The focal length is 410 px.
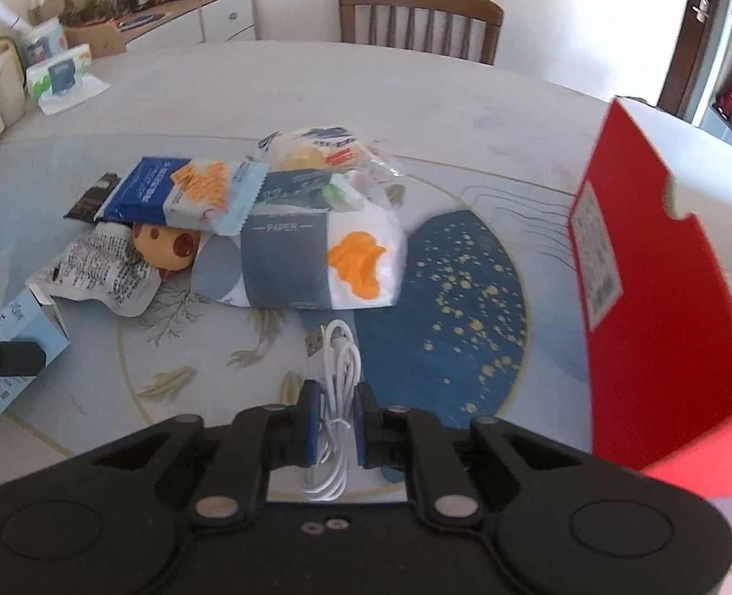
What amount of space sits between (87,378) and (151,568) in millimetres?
194

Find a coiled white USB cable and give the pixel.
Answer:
[337, 376]

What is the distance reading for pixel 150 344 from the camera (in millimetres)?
202

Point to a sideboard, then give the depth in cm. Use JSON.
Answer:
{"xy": [173, 15], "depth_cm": 67.0}

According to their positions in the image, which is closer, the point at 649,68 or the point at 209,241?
the point at 209,241

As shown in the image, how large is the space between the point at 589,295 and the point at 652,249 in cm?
7.1

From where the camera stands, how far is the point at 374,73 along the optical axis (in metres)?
0.438

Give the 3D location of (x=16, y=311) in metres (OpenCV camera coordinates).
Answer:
(-0.185, 0.008, 0.156)

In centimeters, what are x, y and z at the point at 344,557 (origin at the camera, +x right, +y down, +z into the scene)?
(-0.2, 3.6, 4.7)

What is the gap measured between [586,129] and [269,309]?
40.4 cm

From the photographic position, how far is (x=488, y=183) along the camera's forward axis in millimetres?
303

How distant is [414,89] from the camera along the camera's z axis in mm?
410

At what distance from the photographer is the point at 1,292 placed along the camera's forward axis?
21.7 cm

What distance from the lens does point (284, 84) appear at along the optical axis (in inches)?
16.29

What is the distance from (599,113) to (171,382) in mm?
552

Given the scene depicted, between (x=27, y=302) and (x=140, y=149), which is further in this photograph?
(x=140, y=149)

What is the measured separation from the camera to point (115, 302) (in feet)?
0.673

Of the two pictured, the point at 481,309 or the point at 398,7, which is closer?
the point at 481,309

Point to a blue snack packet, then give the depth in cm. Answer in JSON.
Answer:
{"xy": [183, 190], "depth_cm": 19.0}

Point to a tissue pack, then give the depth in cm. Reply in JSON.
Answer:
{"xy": [315, 255], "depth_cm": 19.4}

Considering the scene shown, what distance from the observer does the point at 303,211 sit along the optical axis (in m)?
0.196

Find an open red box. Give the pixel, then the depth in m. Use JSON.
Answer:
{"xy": [657, 273], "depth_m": 0.148}
